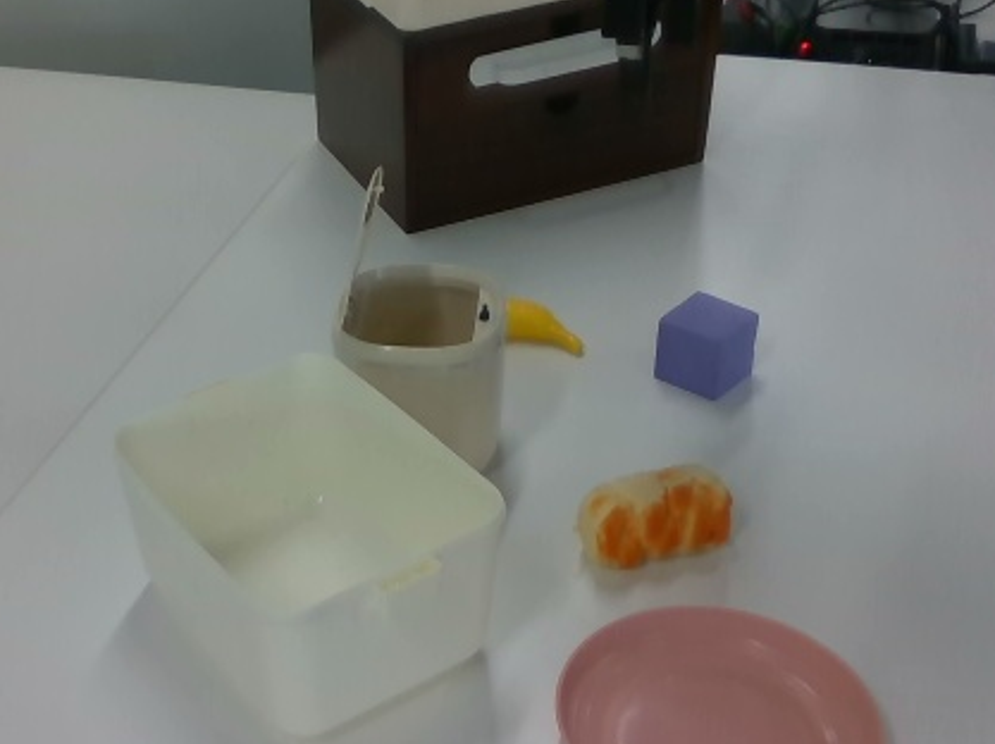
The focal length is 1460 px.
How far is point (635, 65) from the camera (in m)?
1.017
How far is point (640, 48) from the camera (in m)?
1.011
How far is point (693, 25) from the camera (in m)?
1.083
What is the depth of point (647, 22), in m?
1.000
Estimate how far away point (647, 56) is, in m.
1.016
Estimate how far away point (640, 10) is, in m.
0.980
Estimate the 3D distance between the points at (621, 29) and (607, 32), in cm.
1.0
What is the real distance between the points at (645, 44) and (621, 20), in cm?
2.4
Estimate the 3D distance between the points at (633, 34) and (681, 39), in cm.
12.7
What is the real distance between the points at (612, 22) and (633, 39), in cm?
2.0
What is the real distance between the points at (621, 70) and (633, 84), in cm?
1.3
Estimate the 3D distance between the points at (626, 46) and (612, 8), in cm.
3.4
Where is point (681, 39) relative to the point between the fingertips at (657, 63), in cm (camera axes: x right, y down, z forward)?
2.4, -2.5, 2.6
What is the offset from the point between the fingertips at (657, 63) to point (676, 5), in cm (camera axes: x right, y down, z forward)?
1.8, -4.6, 1.4
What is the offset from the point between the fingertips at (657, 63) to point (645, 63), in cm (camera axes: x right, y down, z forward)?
-2.0, 1.2, -4.8
